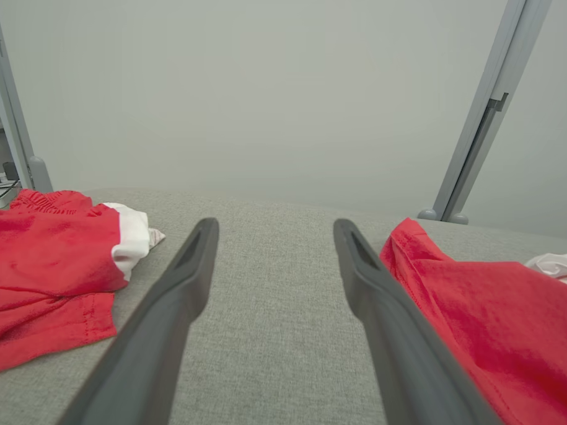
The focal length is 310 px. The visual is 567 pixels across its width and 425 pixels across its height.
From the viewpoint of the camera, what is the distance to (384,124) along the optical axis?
1.979ft

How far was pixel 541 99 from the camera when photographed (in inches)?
21.39

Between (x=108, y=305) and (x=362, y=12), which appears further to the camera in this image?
(x=362, y=12)

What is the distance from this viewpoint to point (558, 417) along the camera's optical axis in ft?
0.523

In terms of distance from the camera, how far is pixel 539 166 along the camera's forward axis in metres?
0.603

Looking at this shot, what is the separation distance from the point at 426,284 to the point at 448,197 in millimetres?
503

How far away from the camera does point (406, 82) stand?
560 millimetres

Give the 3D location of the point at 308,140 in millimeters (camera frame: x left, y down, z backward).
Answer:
(-55, -153, -638)

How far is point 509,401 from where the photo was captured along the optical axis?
0.554ft

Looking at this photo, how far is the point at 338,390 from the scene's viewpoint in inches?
7.17

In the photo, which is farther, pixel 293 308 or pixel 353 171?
pixel 353 171

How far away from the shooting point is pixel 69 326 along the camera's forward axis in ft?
0.646

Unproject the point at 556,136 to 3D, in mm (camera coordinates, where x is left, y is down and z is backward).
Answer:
(-535, -149, -571)

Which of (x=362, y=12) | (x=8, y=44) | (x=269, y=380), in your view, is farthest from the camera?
(x=8, y=44)

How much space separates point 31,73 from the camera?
63.7 centimetres

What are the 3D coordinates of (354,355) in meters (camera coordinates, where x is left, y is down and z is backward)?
(-0.048, 0.095, -0.203)

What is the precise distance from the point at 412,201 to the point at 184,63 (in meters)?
0.562

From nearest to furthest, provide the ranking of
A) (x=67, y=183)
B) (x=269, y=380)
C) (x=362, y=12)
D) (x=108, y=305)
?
1. (x=269, y=380)
2. (x=108, y=305)
3. (x=362, y=12)
4. (x=67, y=183)

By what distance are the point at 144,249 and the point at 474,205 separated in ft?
2.253

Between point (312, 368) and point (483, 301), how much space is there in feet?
0.428

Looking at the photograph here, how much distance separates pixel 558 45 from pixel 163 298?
28.81 inches

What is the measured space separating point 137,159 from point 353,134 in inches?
19.49

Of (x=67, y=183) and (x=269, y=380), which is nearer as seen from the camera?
(x=269, y=380)
